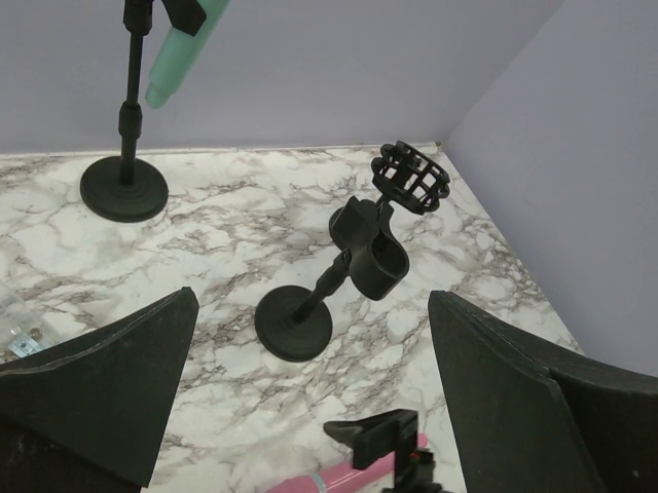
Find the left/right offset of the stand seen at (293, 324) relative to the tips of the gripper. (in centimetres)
left: 4.5 centimetres
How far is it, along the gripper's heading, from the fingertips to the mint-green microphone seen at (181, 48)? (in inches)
roughly 12.1 inches
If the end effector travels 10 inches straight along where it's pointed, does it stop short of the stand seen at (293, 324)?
nope
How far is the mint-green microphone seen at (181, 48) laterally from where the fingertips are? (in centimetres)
left: 13.6 centimetres
